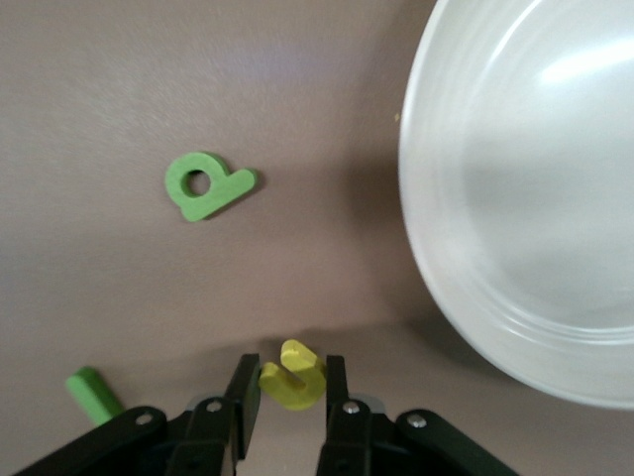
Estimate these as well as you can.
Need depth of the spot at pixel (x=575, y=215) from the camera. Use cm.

Roughly 15.2 cm.

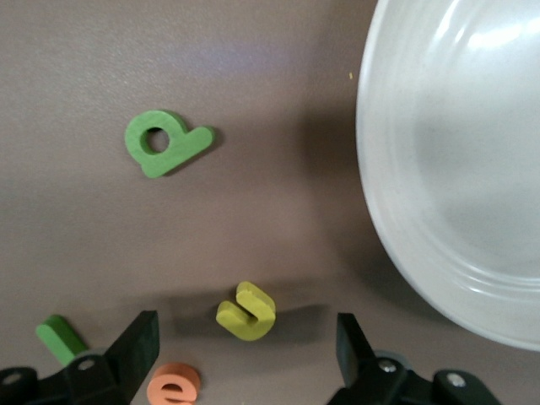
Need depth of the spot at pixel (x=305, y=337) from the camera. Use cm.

Roughly 16.3 cm.

